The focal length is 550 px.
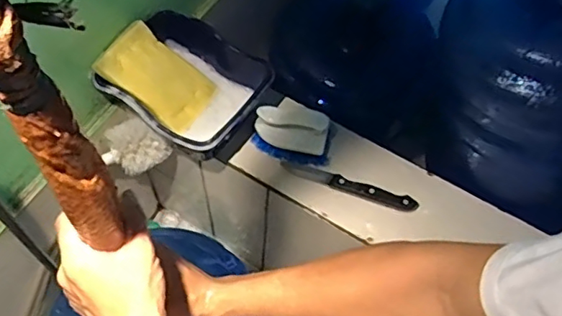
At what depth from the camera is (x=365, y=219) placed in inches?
28.10

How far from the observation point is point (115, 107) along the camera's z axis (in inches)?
30.64

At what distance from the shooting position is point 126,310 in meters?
0.422

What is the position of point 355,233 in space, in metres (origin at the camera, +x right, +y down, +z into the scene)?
(0.095, 0.097, 0.708)

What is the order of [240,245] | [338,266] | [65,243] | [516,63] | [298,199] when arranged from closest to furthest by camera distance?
[65,243] < [338,266] < [516,63] < [298,199] < [240,245]

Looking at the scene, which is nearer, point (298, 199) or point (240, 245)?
point (298, 199)

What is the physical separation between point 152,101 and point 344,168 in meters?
0.271

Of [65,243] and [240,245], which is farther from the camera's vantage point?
[240,245]

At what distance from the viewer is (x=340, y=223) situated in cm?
71.2

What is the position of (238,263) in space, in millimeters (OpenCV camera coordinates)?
(-52, 127, 663)

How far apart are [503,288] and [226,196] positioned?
0.781 metres

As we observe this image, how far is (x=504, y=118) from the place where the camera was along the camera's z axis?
1.990ft

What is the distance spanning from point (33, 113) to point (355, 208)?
0.501 meters

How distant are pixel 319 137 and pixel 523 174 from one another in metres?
0.251

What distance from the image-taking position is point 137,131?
76.8 centimetres

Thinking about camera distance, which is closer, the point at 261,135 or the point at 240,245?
the point at 261,135

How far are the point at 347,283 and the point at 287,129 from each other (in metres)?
0.288

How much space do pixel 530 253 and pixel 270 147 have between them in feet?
1.357

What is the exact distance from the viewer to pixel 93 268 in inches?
16.76

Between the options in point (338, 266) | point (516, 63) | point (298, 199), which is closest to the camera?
point (338, 266)

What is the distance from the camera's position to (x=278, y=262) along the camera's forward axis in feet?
2.990

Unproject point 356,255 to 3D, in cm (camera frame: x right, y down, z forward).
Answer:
(6.7, 8.7, 49.2)

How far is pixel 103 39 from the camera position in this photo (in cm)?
71.3
